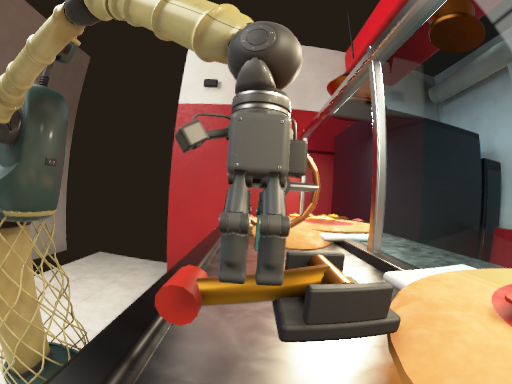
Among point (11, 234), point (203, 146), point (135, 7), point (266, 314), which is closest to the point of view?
point (135, 7)

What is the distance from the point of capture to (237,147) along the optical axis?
0.213m

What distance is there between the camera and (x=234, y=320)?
378 millimetres

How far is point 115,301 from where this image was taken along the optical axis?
1.988 meters

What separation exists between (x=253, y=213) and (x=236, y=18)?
8.951ft

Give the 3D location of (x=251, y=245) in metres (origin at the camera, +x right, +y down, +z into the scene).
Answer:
(-0.019, 0.227, 1.029)

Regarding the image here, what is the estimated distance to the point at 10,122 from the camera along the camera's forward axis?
0.502 meters

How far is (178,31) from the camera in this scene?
256mm

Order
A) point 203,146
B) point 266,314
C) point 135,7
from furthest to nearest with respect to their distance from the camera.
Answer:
point 203,146
point 266,314
point 135,7

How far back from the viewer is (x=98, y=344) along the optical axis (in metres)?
0.194

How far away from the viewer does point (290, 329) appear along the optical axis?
0.594 ft

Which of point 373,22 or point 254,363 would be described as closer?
point 254,363

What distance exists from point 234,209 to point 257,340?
0.248m

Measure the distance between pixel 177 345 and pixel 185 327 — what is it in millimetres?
53

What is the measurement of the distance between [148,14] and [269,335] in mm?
512

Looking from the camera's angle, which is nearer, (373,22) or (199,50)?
(199,50)

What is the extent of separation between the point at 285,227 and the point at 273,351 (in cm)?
22.8

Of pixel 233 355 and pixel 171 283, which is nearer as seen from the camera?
pixel 171 283

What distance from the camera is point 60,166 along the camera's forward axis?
2.396ft

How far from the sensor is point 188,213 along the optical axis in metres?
2.908

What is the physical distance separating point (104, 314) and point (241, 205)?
7.457 ft

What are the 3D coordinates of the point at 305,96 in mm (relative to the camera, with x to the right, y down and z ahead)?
(633, -1221, 2944)

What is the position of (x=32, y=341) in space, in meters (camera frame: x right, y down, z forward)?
(-1.055, 0.705, 0.658)
